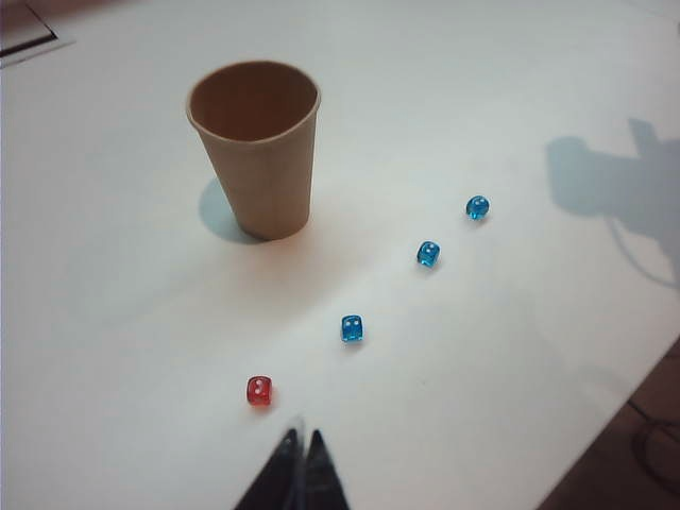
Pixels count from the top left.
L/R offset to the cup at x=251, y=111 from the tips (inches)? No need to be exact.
2 inches to the left.

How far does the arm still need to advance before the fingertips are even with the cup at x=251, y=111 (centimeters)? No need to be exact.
24 centimeters.

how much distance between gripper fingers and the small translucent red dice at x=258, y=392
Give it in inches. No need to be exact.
6 inches.

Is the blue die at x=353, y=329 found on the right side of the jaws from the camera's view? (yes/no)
Yes.

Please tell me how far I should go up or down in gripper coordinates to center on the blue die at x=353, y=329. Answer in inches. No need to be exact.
4 inches down.

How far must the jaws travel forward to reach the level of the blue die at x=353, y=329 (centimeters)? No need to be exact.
16 centimeters.

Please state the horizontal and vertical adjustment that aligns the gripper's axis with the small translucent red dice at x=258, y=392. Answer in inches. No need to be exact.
2 inches to the left, 4 inches down.

